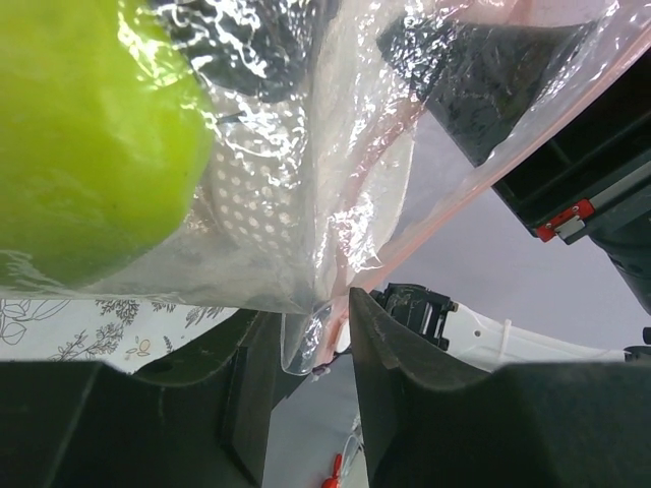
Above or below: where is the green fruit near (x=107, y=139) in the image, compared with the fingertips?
above
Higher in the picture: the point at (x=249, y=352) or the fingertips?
the fingertips
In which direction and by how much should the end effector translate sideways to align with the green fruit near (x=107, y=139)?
left by 3.1 cm
